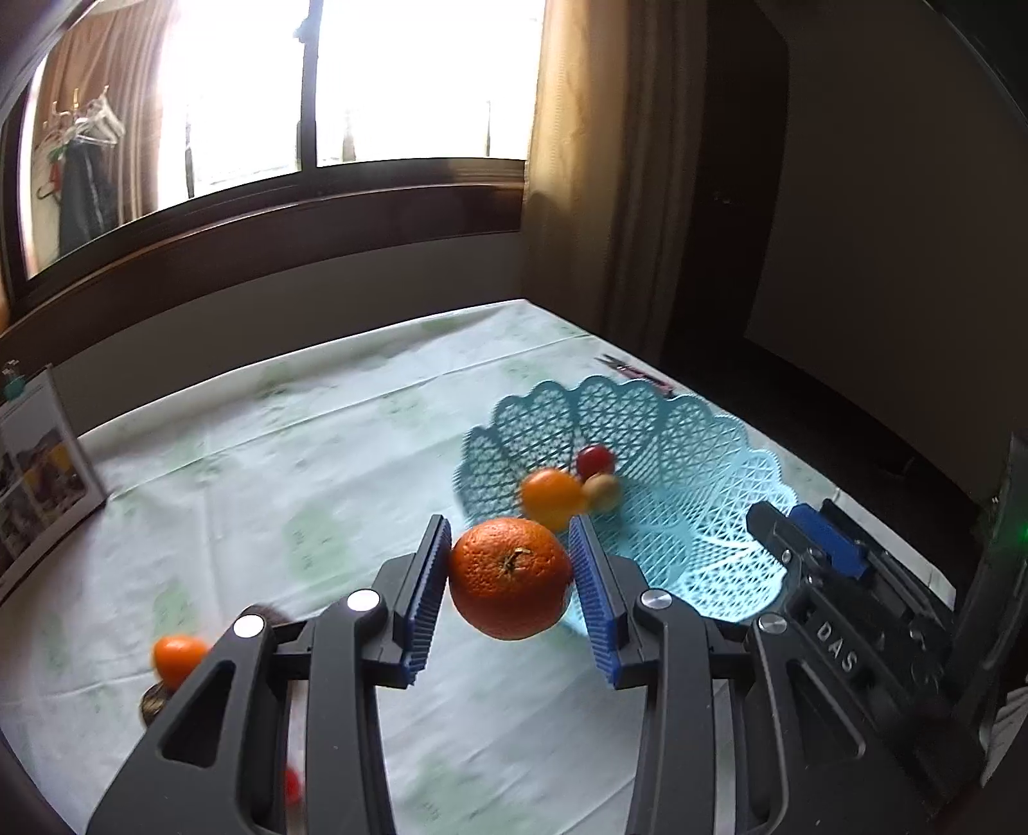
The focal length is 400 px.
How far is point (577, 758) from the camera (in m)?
0.139
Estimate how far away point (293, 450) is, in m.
0.300
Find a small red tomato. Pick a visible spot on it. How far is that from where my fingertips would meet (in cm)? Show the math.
Where the fingertips would meet: pixel (508, 527), depth ~ 13.1 cm
Small red tomato: pixel (594, 459), depth ~ 27.8 cm
Forward = object depth - fingertip depth = 27.8 - 13.1 = 14.7 cm
Right of the fingertips ~ 6.1 cm
Down from the fingertips ~ -1.0 cm
Straight-line distance = sqrt(forward**2 + right**2 + down**2) = sqrt(14.7**2 + 6.1**2 + (-1.0)**2) = 15.9 cm
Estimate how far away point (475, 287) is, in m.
0.836
